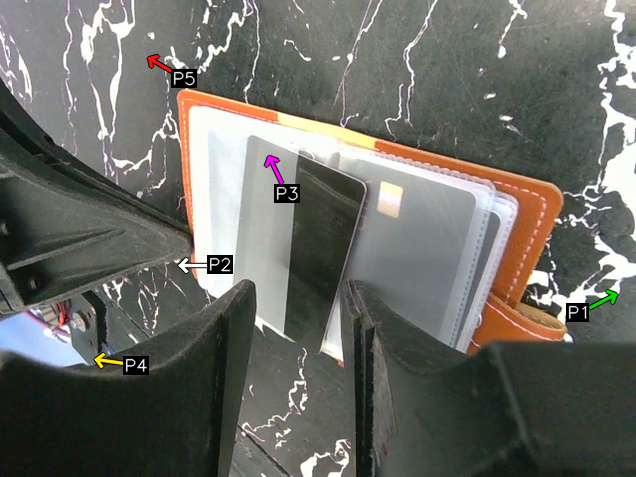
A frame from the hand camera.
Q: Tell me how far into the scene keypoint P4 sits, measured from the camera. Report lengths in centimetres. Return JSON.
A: {"value_cm": 37}
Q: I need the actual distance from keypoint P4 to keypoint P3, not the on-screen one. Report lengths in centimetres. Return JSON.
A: {"value_cm": 33}
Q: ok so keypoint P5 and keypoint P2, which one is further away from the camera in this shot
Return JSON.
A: {"value": "keypoint P2"}
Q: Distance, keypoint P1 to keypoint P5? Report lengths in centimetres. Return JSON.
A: {"value_cm": 21}
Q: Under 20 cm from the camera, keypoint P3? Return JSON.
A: {"value": true}
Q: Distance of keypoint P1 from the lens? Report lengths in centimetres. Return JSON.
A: {"value_cm": 11}
